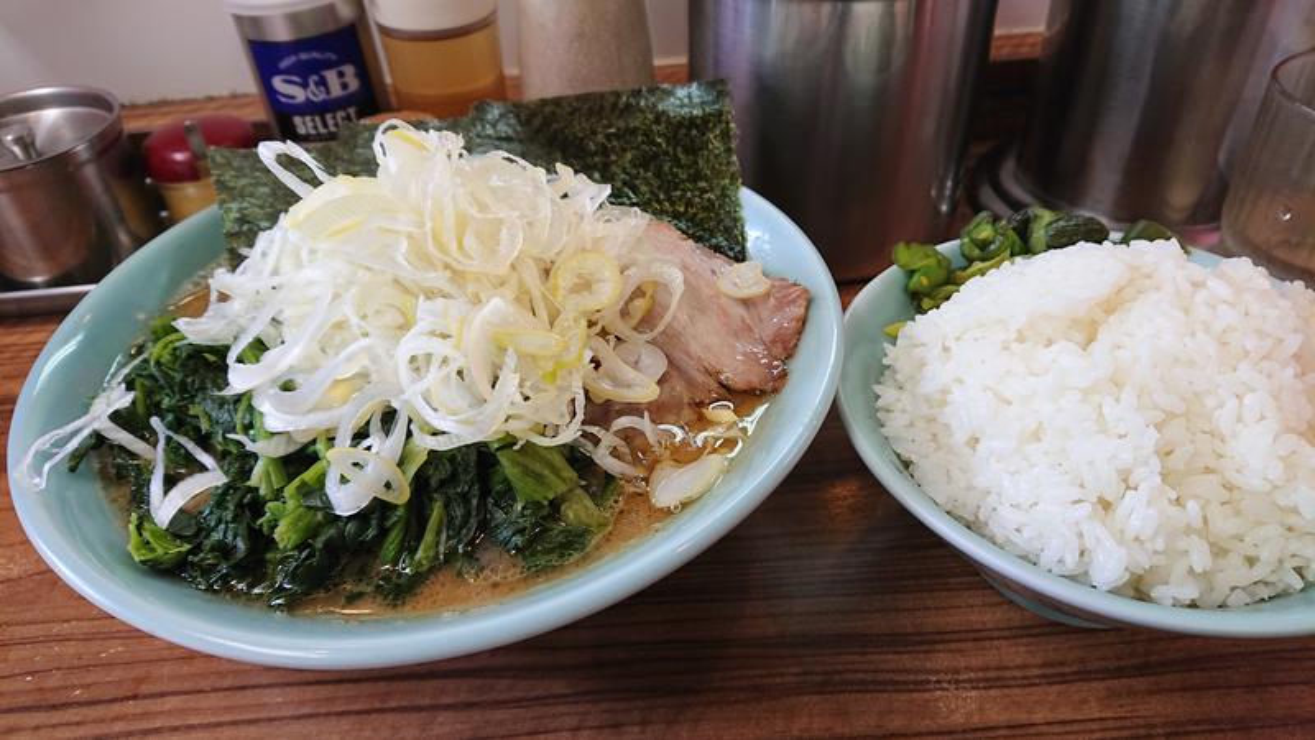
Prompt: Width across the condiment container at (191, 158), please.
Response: 1.5 in

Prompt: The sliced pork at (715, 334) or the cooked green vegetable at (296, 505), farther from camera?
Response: the sliced pork

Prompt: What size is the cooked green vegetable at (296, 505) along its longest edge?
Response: 4.9 in

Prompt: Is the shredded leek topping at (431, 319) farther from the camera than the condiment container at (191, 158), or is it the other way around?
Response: the condiment container

